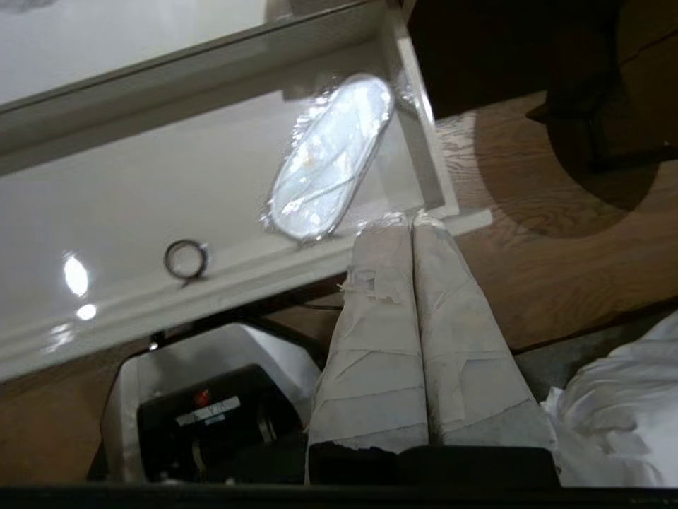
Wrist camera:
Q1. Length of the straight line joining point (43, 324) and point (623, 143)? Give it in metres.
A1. roughly 1.335 m

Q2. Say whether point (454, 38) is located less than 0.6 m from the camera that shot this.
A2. no

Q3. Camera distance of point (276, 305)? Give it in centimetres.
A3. roughly 112.4 cm

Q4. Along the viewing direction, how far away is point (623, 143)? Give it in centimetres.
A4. roughly 113.5 cm

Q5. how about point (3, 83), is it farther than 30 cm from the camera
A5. yes

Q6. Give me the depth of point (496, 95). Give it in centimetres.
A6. roughly 110.7 cm

